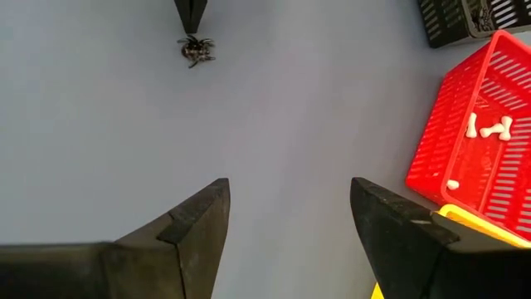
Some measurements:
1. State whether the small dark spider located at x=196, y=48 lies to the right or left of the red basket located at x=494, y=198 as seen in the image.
left
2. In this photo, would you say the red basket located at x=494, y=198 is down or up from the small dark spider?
down
